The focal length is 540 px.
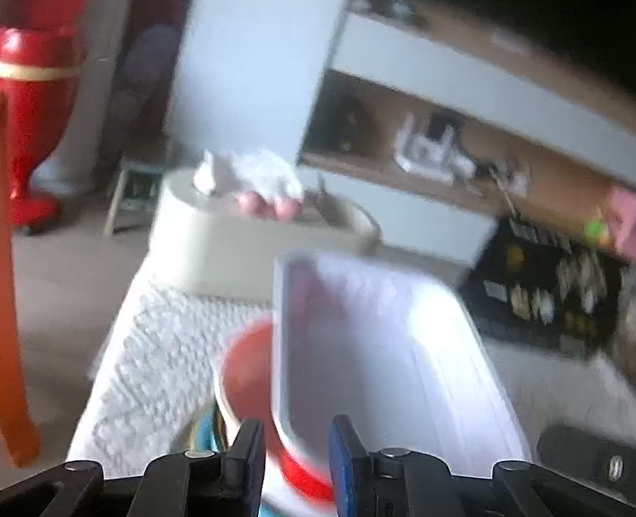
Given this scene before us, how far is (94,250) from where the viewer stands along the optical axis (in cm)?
134.7

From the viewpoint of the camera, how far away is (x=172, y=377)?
1.432 feet

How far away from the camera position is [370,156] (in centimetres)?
201.1

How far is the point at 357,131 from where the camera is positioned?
1.957 m

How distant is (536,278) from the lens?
0.652m

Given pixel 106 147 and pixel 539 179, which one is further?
pixel 539 179

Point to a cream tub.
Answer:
[222,247]

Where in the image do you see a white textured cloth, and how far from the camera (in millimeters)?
(142, 371), 427 millimeters

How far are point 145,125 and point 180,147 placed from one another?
18.7 centimetres

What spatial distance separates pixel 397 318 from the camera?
0.340 meters

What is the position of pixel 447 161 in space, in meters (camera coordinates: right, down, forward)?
(0.519, -0.392, 2.126)

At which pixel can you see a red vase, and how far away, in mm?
(36, 87), 1143 mm

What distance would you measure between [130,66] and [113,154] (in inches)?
12.89

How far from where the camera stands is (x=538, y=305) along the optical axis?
0.660 m

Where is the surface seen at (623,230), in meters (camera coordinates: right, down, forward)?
(1.335, -0.144, 2.113)

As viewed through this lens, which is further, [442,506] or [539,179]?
[539,179]

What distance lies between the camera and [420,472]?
93mm

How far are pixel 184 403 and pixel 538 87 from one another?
70.15 inches

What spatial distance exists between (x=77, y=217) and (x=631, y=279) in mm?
1399

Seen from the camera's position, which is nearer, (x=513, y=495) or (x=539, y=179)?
(x=513, y=495)

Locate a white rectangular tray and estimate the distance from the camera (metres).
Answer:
(389, 356), 0.311 metres
